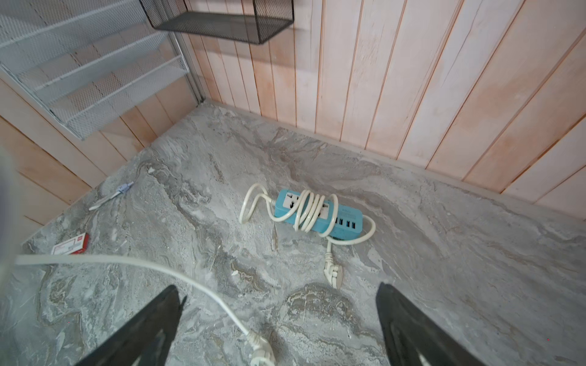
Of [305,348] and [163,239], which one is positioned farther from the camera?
[163,239]

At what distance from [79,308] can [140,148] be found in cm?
46.6

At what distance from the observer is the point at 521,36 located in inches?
11.25

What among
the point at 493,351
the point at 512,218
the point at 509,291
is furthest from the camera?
the point at 512,218

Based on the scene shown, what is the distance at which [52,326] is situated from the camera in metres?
0.374

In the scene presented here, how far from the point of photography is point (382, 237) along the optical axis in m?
0.389

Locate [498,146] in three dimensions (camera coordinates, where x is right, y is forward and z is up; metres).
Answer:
(0.403, 0.377, 0.059)

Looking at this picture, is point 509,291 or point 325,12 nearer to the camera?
point 509,291

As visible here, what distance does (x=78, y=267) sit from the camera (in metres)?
0.436

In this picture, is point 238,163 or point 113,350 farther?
point 238,163

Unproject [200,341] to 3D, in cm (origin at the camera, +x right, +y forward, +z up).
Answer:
(-13.1, 33.0, -24.2)

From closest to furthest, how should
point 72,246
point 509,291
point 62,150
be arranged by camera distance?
point 509,291 < point 72,246 < point 62,150

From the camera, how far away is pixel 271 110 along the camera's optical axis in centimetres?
65.7

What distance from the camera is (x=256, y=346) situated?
316 millimetres

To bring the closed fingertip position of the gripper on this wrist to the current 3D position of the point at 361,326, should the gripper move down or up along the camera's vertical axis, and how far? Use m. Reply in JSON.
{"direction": "down", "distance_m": 0.159}

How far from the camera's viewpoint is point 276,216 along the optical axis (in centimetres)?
39.9

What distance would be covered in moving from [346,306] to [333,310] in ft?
0.074

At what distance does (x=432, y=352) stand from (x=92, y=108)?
0.665 m

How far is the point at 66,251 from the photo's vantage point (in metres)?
0.448

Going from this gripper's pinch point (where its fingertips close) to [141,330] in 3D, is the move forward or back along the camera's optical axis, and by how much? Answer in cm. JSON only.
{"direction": "back", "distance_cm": 2.5}

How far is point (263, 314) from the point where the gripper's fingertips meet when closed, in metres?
0.294

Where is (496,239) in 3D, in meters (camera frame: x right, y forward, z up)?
(0.380, 0.359, -0.097)

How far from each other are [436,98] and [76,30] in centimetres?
73.5

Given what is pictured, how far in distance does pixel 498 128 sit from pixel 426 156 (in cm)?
12.3

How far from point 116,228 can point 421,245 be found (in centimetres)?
65.4

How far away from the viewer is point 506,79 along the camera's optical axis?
31.9 centimetres

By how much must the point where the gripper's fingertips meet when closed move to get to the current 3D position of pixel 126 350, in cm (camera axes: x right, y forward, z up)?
(-4.9, -3.2, 0.1)
